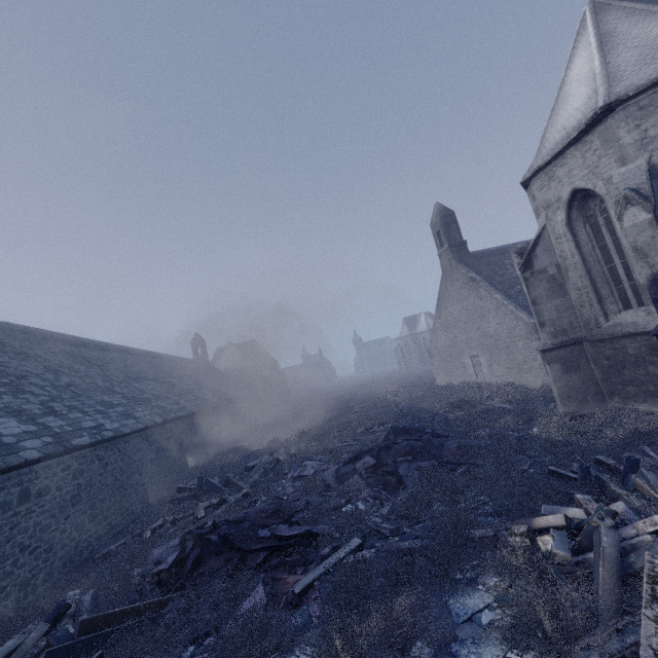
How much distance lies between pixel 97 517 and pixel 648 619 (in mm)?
11723

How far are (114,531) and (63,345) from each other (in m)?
12.0

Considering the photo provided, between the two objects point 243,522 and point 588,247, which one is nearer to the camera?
point 243,522

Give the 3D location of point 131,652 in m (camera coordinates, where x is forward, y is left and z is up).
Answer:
(4.10, 2.47, -4.03)

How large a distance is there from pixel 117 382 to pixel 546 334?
18.1m

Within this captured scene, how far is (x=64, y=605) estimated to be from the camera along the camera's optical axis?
5188mm

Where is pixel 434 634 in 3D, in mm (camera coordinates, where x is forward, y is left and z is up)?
(3350, -1073, -3114)

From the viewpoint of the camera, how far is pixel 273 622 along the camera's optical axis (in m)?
4.07

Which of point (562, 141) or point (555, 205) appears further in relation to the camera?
point (555, 205)

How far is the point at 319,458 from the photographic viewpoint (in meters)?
12.8

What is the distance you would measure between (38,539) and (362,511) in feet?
24.0

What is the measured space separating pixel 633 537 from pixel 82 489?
11737 millimetres

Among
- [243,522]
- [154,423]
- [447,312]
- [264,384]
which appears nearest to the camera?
[243,522]

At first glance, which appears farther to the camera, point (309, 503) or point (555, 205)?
point (555, 205)

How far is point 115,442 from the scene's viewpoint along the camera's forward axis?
11.0 meters

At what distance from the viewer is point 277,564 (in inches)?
219

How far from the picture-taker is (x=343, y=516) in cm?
647

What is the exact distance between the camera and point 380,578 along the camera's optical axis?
4305 millimetres

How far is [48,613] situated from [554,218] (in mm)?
14569

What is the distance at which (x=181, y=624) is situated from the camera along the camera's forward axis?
15.0 ft

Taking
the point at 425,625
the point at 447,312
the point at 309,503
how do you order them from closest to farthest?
the point at 425,625
the point at 309,503
the point at 447,312

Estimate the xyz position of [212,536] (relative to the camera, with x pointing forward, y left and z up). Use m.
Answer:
(6.30, 2.23, -3.97)

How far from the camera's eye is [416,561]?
14.6 feet
